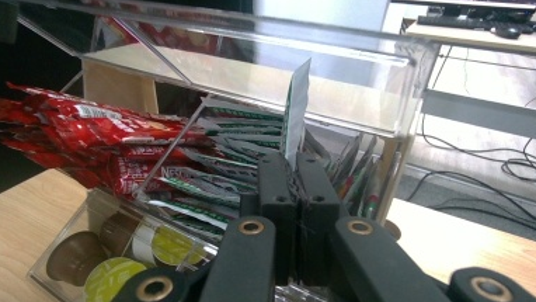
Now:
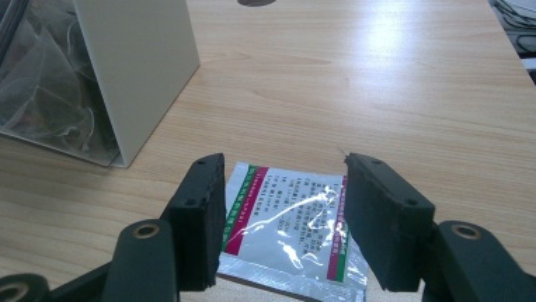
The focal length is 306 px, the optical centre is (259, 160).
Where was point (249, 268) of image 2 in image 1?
out of view
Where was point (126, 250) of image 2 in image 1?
on the gripper
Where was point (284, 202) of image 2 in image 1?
out of view
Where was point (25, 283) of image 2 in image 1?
on the gripper
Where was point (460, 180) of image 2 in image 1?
out of view
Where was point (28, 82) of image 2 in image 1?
out of view
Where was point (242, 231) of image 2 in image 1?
out of view
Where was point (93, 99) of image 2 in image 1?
out of view
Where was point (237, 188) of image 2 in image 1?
out of view
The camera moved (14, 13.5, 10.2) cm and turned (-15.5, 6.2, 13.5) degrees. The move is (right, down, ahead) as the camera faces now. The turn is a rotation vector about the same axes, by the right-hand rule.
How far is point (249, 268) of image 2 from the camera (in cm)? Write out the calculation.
Same point in image 1: out of view, so can't triangulate
Estimated depth ≈ 14.8 cm
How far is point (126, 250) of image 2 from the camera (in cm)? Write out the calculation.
Same point in image 1: it moves with the camera, so can't triangulate
Estimated depth ≈ 6.3 cm
